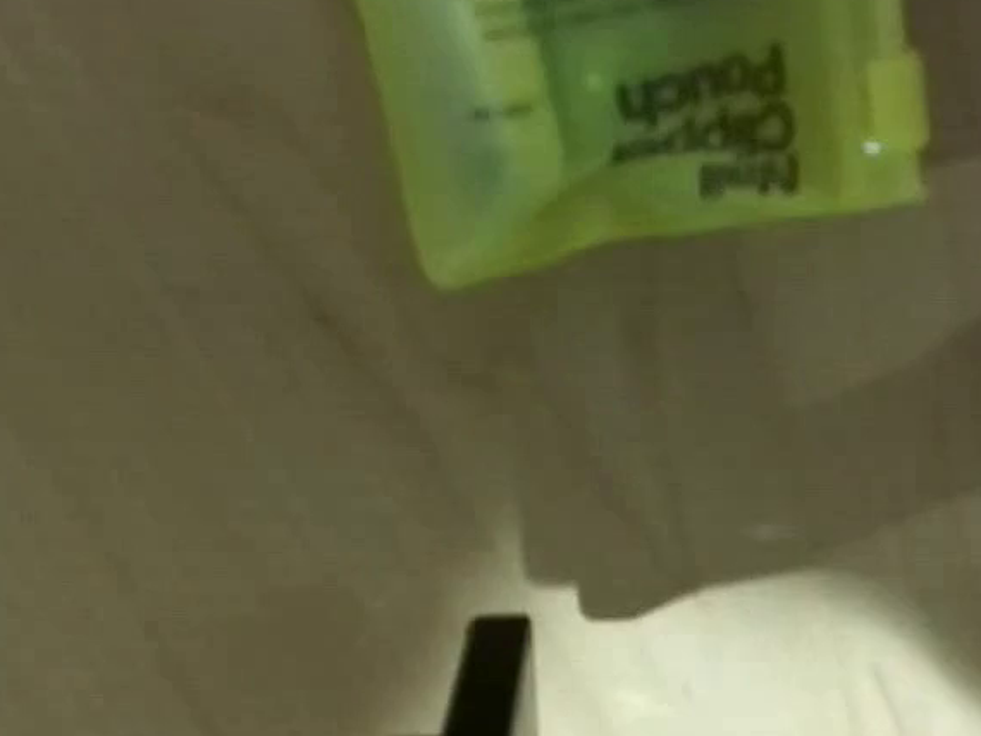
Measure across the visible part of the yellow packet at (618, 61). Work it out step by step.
Actual size ≈ 6.0 cm
Endpoints: (385, 105), (901, 9)
Apparent size = √((901 − 385)² + (105 − 9)²) = 525 px
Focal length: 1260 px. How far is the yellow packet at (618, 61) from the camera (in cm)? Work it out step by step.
Distance = focal length × actual size ÷ apparent size = 1260 × 6.0 ÷ 525 = 14.4 cm
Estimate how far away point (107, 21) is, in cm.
14.9
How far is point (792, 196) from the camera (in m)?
0.153
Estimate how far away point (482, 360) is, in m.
0.171
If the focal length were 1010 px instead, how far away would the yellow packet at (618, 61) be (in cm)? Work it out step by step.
Distance = focal length × actual size ÷ apparent size = 1010 × 6.0 ÷ 525 = 11.5 cm
